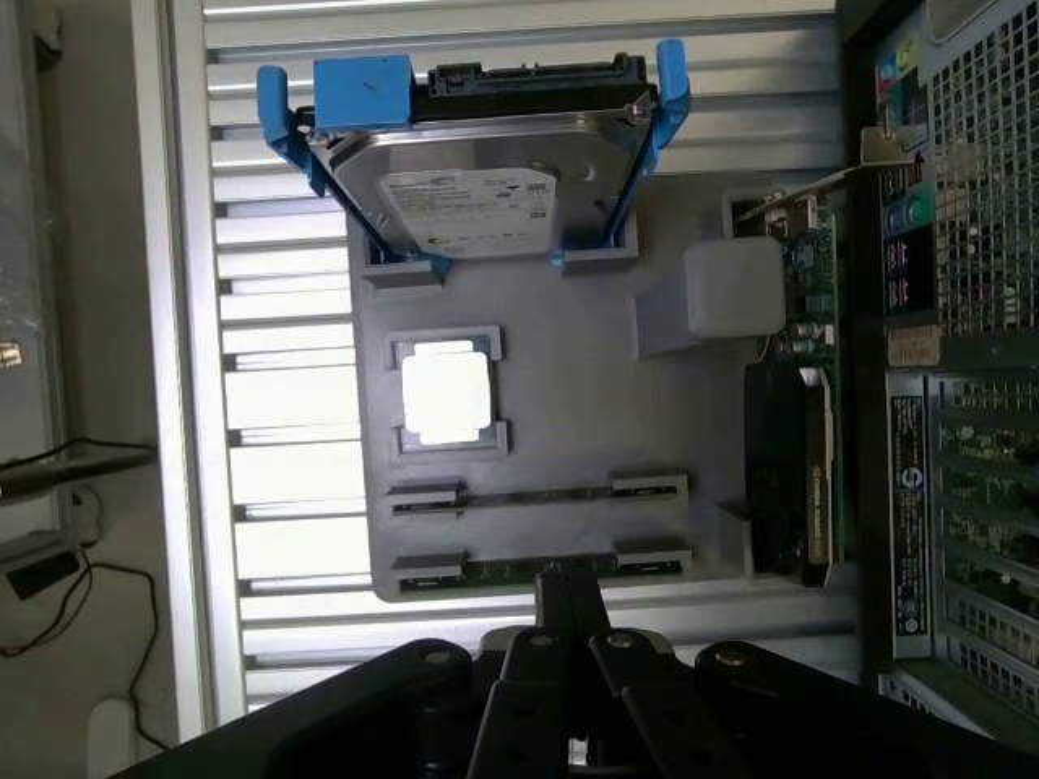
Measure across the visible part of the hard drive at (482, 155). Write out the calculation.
Real size: about 11.2 cm
Opposite edges: (298, 165), (663, 146)
Size in pixels = sqrt((663 - 298)^2 + (165 - 146)^2) = 365 px
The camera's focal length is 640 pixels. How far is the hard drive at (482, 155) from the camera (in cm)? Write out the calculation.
Distance from the camera = focal length * real size / size in pixels = 640 * 11.2 / 365 = 19.6 cm
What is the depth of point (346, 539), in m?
0.335
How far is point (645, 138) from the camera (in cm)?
19.2
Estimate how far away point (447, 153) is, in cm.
18.9
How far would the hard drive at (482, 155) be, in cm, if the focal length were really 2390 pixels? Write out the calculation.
Distance from the camera = focal length * real size / size in pixels = 2390 * 11.2 / 365 = 73.3 cm
